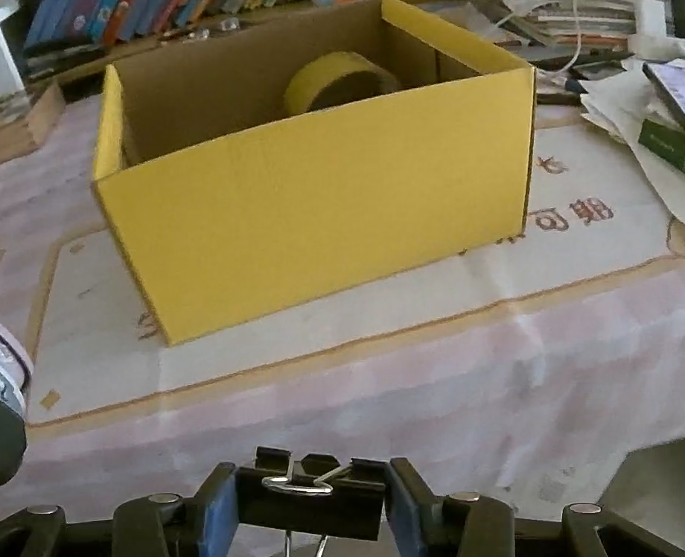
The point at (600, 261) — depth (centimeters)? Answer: 32.6 cm
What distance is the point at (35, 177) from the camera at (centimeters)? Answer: 52.5 cm
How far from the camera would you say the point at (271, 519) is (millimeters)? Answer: 121 mm
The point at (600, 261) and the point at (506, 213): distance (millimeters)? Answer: 68 mm
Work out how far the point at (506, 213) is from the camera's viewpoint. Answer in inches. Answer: 13.3 in
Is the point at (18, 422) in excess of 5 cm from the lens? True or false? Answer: true
